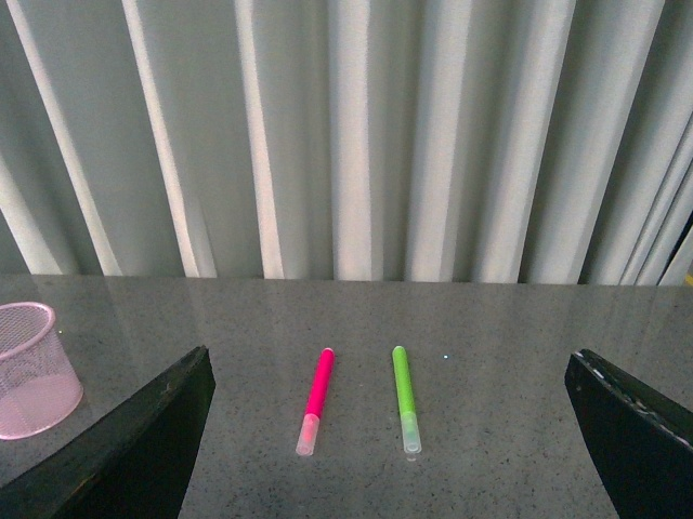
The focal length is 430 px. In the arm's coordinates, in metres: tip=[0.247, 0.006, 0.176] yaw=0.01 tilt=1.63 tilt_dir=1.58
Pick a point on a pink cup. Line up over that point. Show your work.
Pink cup: at (39, 384)
Where the gripper would land: below the picture
Error right in the picture ~ -0.296 m
Error up in the picture ~ 0.221 m
Picture right, in the arm's axes = (cos(yaw), sin(yaw)) = (cos(0.01), sin(0.01)) = (1.000, 0.010)
Picture up, in the arm's axes = (-sin(yaw), cos(yaw)) = (-0.010, 1.000)
Move = error right * picture right + error up * picture up = -0.296 * (1.000, 0.010) + 0.221 * (-0.010, 1.000) = (-0.298, 0.218) m
New position = tip + move = (0.247, 0.006) + (-0.298, 0.218) = (-0.051, 0.224) m
Length of the move = sqrt((-0.298)**2 + 0.218**2) = 0.369 m
Lined up before moving (within 0.02 m)? 0.369 >= 0.02, so no
